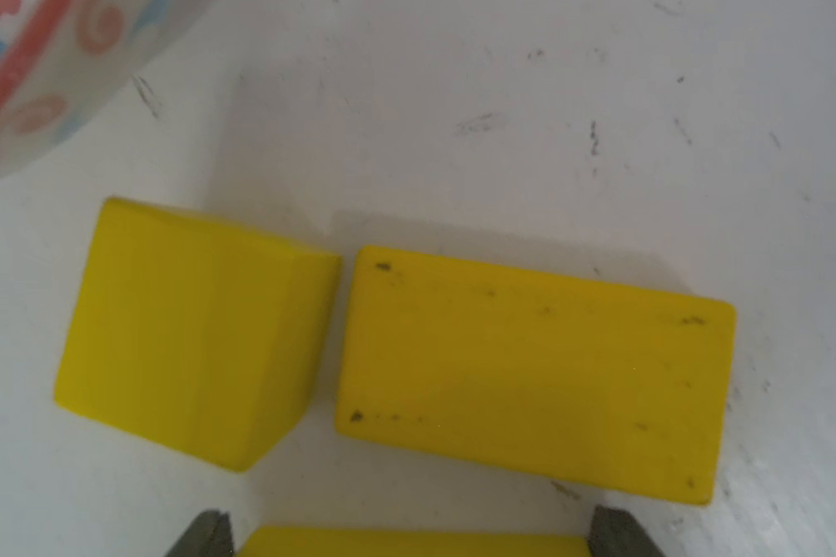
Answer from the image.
Question: How long does the yellow brick @ 532,369 measure from end to end?
Answer: 5.7 centimeters

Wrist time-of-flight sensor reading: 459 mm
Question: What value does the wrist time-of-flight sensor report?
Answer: The sensor reports 459 mm.

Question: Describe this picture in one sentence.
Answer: Yellow blocks are seen on a scuffed whitish surface, with part of a pale object with red and blue patterns in the top-left corner and dark gripper tips at the bottom edge.

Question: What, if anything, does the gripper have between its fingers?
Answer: A yellow block, only partly in view, is between its fingers.

